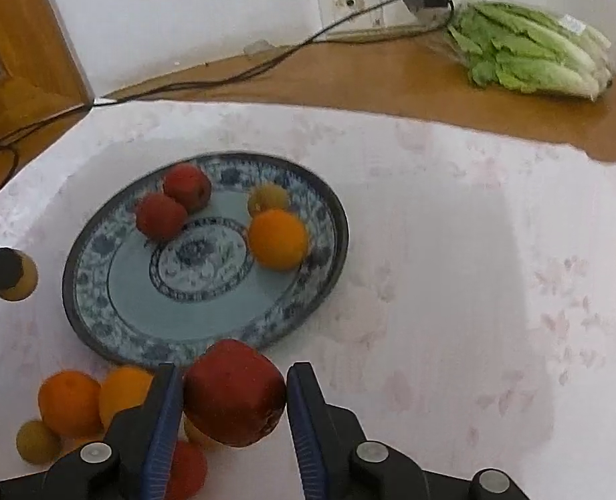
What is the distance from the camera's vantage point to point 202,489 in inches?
6.13

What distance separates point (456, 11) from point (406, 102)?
0.169 m

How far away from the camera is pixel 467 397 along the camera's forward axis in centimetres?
17.8

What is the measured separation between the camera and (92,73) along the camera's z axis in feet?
1.512

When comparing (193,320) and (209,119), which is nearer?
(193,320)

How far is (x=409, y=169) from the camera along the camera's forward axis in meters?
0.296

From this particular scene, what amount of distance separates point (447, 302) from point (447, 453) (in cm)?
8.3

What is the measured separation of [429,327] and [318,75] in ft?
1.089

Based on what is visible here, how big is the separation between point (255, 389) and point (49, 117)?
535 millimetres

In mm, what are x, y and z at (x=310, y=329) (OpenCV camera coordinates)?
(2, 41, 212)

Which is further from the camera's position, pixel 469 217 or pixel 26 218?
pixel 26 218

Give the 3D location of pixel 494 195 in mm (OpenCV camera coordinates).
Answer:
(133, -39, 270)

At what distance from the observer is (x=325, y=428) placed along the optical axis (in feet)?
0.287

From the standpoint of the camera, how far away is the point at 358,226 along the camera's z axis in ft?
0.855

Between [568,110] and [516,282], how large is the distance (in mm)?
278

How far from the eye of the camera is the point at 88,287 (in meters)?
0.226

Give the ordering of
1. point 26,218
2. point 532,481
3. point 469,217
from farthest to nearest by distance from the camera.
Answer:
point 26,218
point 469,217
point 532,481

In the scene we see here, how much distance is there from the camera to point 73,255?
0.775 feet

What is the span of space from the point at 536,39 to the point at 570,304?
1.072 ft

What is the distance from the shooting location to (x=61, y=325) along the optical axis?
0.721 ft

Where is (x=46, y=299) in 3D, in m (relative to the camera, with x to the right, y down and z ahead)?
(-0.174, 0.033, 0.235)

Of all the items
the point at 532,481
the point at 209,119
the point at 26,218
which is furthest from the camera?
the point at 209,119
